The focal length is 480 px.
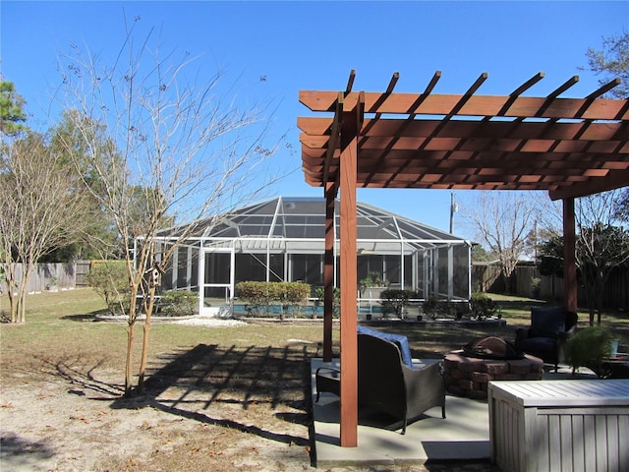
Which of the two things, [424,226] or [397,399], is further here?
[424,226]

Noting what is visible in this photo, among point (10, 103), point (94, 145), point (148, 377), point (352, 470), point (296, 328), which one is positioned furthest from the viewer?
point (10, 103)

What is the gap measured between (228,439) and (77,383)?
306 centimetres

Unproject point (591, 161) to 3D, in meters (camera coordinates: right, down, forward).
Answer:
(3.32, -0.89, 5.76)

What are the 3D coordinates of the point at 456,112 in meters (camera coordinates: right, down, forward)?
(1.16, -1.00, 3.91)

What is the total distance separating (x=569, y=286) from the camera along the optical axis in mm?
7449

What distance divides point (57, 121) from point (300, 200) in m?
11.6

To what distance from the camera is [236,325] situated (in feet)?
40.4

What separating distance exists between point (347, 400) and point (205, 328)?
8.46 meters

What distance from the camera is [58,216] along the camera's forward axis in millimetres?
12531

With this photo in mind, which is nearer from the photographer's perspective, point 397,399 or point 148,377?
point 397,399

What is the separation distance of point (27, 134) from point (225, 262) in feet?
26.8

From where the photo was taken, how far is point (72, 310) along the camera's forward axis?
15453 mm

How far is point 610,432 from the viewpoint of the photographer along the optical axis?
292 centimetres

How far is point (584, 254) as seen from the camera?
11.5 metres

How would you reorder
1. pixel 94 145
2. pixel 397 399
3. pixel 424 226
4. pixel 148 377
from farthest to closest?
pixel 424 226 > pixel 148 377 > pixel 94 145 > pixel 397 399

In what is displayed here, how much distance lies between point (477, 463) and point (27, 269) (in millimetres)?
13335

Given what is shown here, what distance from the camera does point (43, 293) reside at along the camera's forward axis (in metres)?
23.4

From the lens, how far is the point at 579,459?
2.90 metres

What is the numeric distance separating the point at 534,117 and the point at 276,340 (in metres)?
7.24

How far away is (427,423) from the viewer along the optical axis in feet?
14.4

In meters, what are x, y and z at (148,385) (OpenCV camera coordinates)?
(-2.07, 1.87, 6.00)

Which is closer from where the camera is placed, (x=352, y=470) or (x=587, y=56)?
(x=352, y=470)
